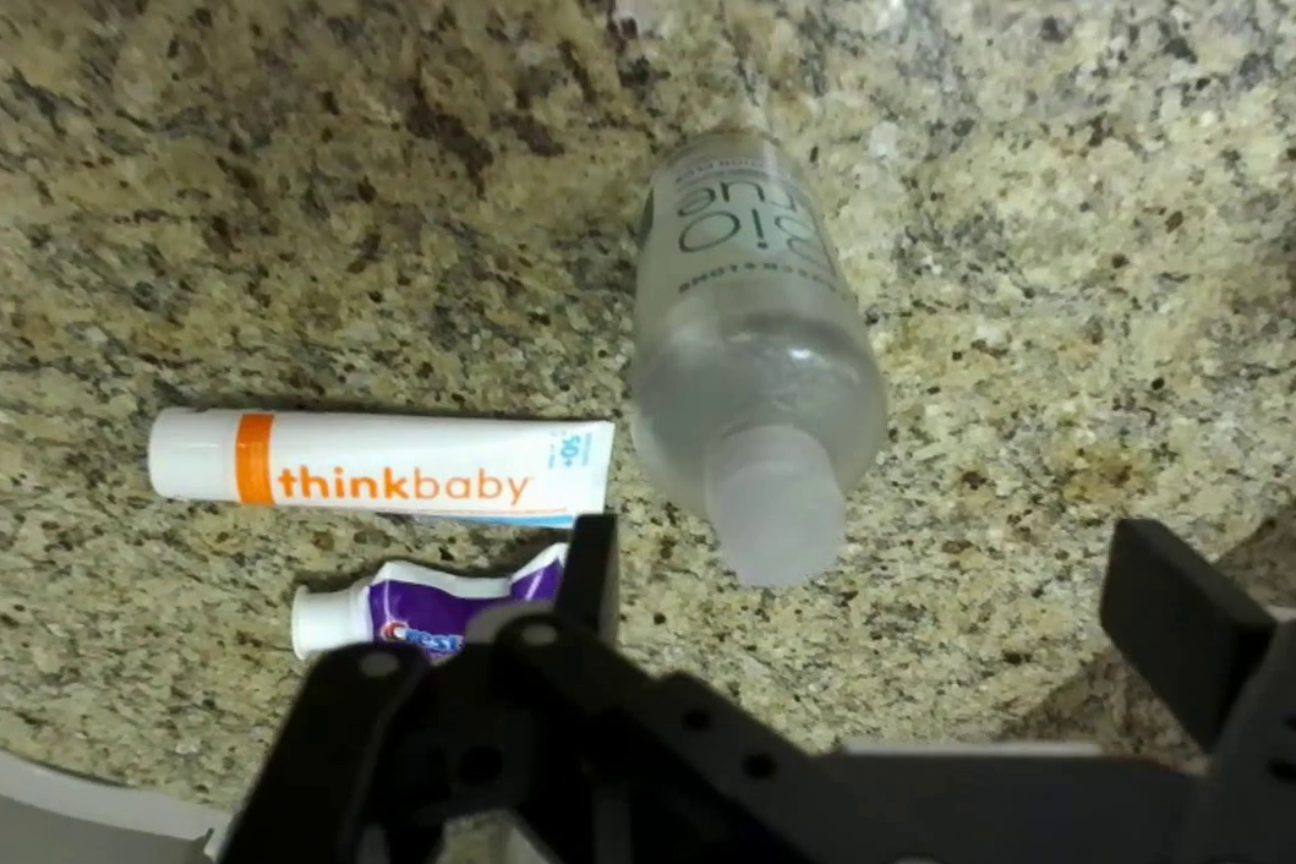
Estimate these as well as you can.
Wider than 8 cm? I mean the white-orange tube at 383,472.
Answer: no
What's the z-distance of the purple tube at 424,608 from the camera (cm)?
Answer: 37.8
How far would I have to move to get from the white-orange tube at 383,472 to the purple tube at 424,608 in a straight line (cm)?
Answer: 7.6
